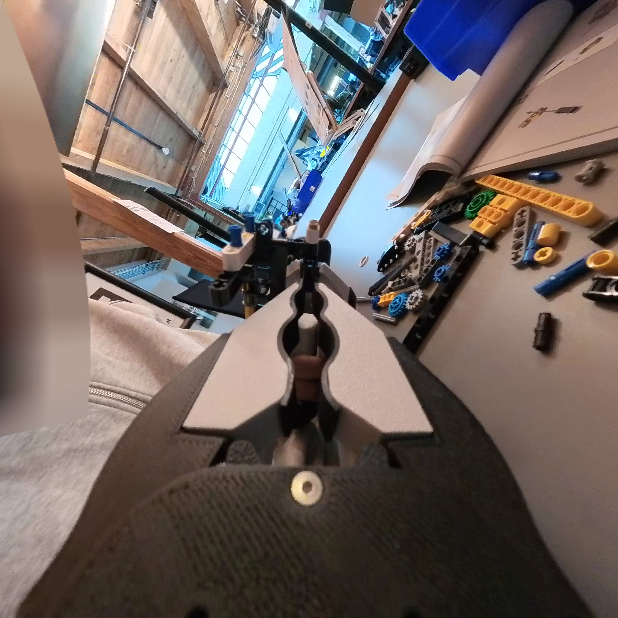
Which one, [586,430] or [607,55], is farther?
[607,55]

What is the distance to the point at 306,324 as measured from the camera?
0.777 ft

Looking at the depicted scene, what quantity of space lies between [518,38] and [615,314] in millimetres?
230

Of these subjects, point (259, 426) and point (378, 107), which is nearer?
point (259, 426)

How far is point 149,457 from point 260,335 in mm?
47

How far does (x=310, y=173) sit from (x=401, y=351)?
2.147 m

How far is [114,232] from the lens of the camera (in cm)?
418.0

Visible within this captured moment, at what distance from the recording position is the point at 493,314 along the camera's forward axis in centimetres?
13.7

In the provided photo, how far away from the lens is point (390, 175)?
438 mm

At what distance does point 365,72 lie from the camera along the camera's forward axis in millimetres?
1384

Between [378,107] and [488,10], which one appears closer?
[488,10]

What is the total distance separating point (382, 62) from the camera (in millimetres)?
2378

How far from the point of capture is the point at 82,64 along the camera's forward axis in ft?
5.976

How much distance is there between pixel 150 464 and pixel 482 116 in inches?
11.14

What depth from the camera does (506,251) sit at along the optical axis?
0.148 m

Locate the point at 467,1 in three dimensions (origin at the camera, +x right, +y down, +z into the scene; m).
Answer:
(0.128, -0.248, 0.209)

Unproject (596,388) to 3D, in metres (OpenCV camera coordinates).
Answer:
(0.098, 0.027, 0.088)

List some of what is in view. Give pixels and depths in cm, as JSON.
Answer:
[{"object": "grey table", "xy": [501, 383], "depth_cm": 11.7}, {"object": "open instruction booklet", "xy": [535, 109], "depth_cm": 17.0}, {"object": "tan pin", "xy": [313, 231], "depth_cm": 14.5}, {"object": "black pin", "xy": [542, 331], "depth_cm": 10.7}]
